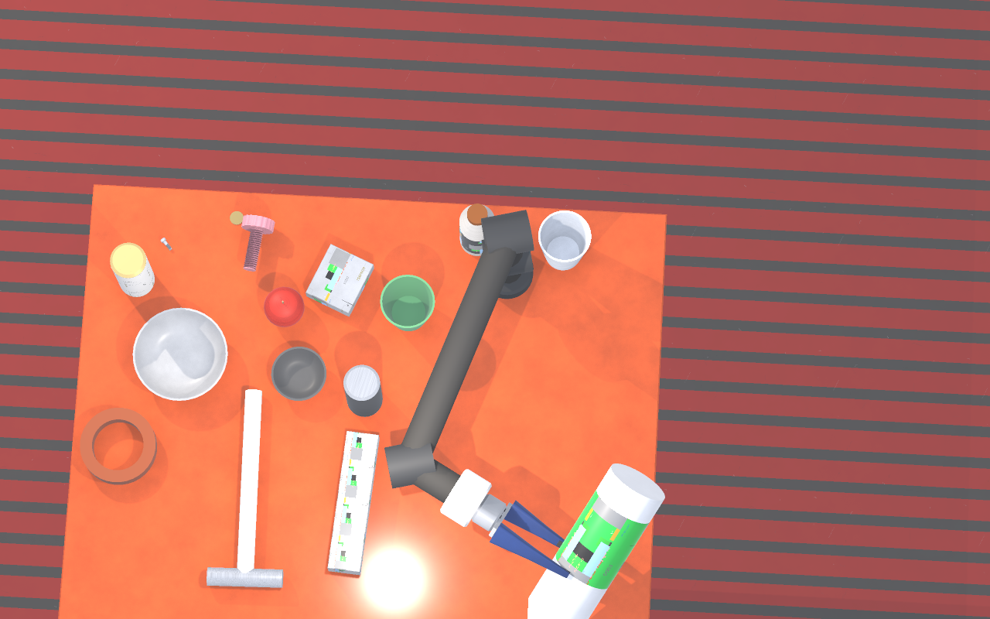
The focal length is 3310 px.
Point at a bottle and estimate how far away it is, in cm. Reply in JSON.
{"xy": [472, 228], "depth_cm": 484.3}
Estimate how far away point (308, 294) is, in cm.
493.1
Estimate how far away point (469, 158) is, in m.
5.75
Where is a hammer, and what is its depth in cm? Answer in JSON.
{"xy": [247, 510], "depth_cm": 485.7}
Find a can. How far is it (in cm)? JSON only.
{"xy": [363, 391], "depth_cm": 478.5}
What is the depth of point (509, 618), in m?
4.85
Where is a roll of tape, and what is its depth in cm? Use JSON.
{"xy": [98, 426], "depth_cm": 488.4}
